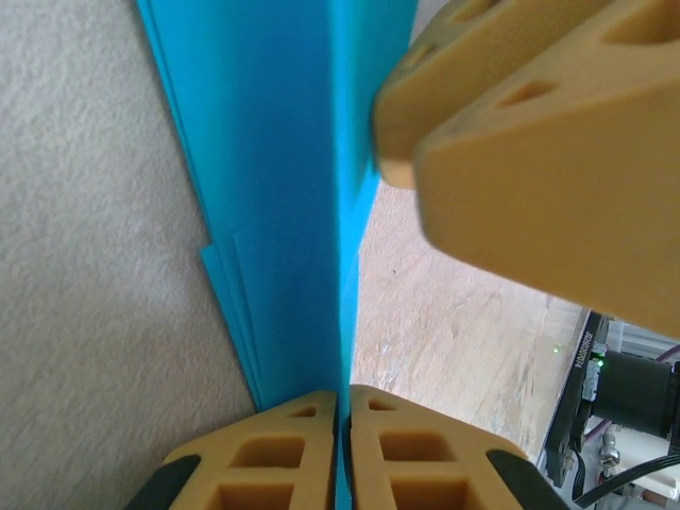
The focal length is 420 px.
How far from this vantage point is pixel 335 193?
0.072 meters

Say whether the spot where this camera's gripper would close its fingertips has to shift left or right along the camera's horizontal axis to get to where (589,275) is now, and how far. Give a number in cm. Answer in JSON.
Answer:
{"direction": "right", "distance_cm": 2.8}

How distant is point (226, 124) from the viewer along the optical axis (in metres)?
0.064

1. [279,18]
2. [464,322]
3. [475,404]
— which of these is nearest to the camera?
[279,18]

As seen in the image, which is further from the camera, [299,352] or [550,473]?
[550,473]

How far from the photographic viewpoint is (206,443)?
6.8cm

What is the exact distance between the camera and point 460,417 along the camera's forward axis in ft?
0.567

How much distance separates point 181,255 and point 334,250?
0.086 ft

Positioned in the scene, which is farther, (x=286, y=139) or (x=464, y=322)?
(x=464, y=322)

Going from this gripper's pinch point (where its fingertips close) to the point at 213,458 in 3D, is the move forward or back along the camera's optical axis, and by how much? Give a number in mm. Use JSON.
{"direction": "back", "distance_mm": 31}

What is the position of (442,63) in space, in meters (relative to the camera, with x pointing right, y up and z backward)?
(0.016, 0.029, -0.063)

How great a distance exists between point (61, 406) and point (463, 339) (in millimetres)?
140

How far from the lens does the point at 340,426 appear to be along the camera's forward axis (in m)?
0.081

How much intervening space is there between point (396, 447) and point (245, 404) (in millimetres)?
30

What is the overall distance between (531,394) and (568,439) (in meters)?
0.130

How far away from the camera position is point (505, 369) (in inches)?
8.35

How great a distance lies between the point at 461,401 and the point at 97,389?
14.7 cm

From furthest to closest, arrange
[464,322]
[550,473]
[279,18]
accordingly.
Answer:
[550,473] > [464,322] > [279,18]

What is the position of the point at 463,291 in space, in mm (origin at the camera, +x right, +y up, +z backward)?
(49, -15, -157)

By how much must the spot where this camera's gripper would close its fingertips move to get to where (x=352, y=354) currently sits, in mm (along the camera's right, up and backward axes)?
(3, 9, -10)

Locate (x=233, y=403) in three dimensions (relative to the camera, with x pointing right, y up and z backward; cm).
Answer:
(-2.0, -2.9, -7.9)

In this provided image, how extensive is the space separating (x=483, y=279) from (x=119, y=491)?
14.6 centimetres

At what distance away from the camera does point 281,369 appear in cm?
8.1

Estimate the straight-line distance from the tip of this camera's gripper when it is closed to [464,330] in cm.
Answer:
8.6

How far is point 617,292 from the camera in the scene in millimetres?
45

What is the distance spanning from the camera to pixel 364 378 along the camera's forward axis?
113 mm

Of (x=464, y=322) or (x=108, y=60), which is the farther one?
(x=464, y=322)
